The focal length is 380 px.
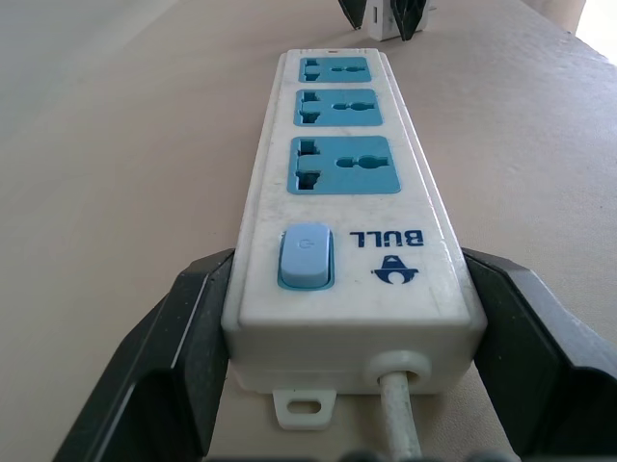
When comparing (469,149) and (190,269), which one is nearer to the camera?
(190,269)

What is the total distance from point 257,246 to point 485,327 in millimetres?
54

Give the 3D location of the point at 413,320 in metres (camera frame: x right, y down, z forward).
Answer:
(0.021, 0.018, 0.078)

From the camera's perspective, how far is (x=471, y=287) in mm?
83

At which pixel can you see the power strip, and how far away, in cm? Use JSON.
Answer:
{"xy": [352, 220], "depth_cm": 10.0}

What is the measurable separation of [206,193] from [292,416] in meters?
0.11

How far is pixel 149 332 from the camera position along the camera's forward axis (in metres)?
0.07

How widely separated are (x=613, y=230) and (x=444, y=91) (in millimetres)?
125

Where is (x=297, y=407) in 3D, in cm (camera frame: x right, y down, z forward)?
(-0.3, 4.5, 9.7)

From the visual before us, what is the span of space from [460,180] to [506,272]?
0.313 feet

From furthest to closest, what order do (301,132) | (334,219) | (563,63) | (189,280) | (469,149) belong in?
(563,63), (469,149), (301,132), (334,219), (189,280)

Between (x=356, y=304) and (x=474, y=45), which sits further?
(x=474, y=45)

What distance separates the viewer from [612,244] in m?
0.13

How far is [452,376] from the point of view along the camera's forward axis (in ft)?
0.29

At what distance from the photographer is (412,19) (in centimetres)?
28.0

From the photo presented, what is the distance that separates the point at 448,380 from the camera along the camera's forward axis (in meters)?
0.09

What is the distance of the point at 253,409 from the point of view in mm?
99

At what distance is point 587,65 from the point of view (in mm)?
229
